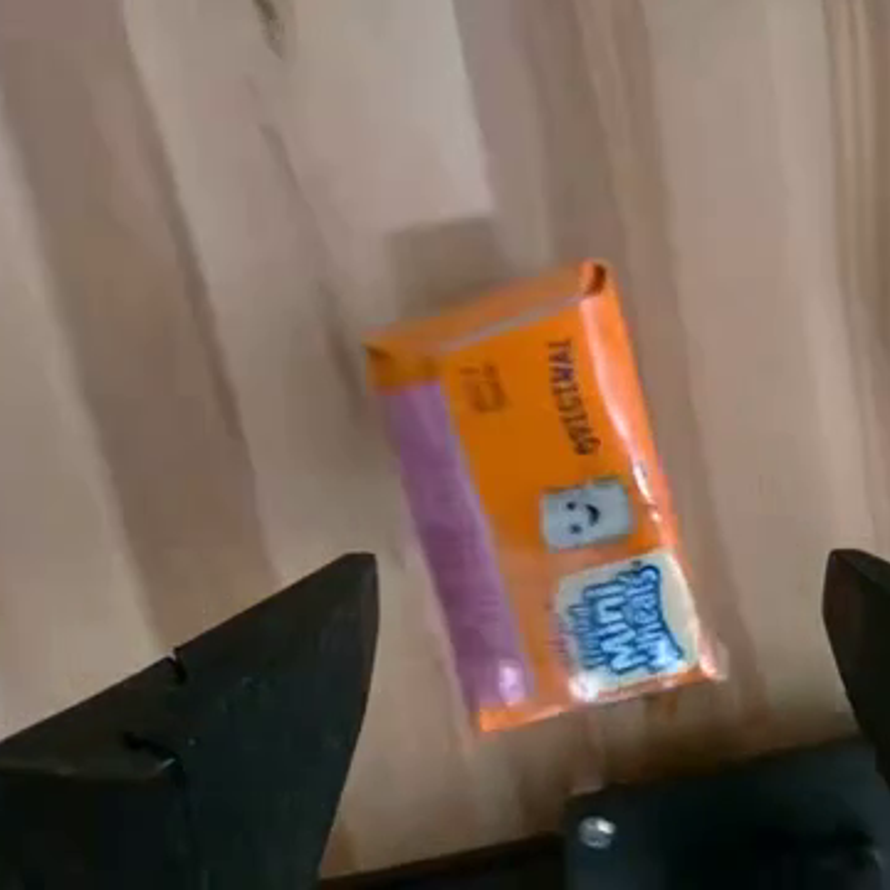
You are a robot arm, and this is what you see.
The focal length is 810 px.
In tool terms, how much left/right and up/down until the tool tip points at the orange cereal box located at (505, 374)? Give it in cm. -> left: 1.5, then up: 2.4
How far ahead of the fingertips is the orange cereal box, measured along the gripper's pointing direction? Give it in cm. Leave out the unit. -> 2.0
